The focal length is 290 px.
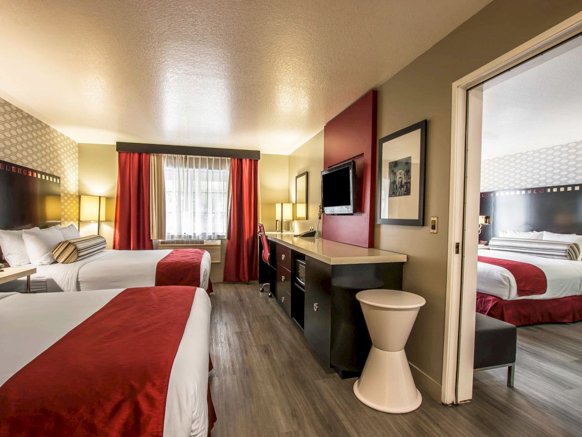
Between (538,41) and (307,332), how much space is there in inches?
99.1

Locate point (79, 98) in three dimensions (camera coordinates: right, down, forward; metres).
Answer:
(-2.23, -1.26, 3.04)

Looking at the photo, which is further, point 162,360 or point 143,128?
point 143,128

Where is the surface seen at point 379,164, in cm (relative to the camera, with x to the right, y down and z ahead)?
(82, -50, 267)

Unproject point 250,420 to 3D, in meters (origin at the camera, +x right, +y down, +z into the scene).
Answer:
(-0.25, 1.22, 1.74)

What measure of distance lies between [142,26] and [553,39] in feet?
7.44

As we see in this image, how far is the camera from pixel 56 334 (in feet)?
4.75

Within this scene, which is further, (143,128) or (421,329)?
(143,128)

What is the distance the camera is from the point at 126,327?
4.96 ft

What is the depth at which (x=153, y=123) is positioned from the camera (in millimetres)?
3857

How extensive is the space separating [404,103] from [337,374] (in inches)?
87.8

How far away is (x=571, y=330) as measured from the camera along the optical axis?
3145mm

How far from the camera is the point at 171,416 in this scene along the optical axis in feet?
3.50

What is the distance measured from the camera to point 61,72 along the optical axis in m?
2.48

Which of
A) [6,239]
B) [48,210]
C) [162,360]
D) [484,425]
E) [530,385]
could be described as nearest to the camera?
[162,360]

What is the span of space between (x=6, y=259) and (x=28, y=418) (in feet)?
9.68

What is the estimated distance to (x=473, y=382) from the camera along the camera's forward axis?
2.19m

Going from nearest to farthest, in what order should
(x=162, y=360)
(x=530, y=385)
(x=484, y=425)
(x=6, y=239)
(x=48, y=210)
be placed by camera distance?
1. (x=162, y=360)
2. (x=484, y=425)
3. (x=530, y=385)
4. (x=6, y=239)
5. (x=48, y=210)

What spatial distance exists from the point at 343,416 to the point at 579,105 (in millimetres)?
3870

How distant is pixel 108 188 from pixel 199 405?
4846 millimetres

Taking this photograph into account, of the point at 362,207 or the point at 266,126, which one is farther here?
the point at 266,126

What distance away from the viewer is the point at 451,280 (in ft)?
6.09

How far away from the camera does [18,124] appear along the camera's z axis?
3281 millimetres
